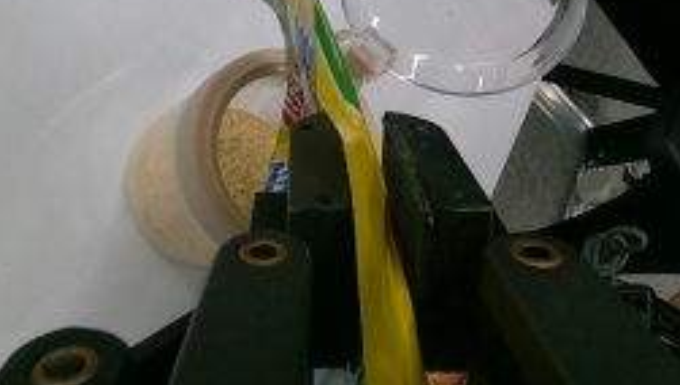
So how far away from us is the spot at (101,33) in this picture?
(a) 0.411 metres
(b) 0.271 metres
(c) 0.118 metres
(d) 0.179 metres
b
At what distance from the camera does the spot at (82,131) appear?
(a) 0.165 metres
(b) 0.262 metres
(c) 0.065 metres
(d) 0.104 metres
b
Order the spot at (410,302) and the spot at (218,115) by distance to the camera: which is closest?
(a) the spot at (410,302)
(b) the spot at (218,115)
a
